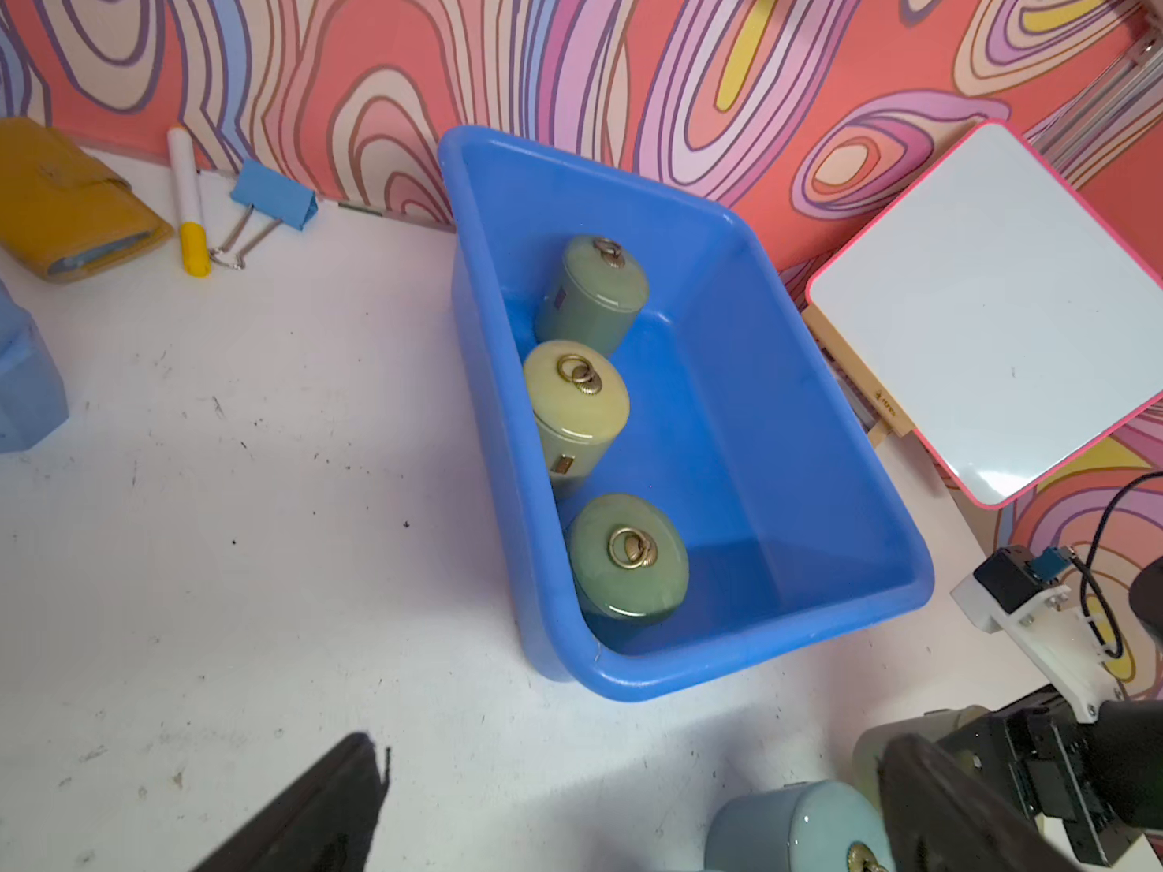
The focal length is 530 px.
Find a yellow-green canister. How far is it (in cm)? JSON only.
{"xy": [598, 297], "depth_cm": 42.8}
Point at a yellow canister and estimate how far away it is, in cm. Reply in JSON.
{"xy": [576, 389], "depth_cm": 34.7}
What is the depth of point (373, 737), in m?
0.286
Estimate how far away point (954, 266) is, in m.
0.633
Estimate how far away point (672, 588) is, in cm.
30.9
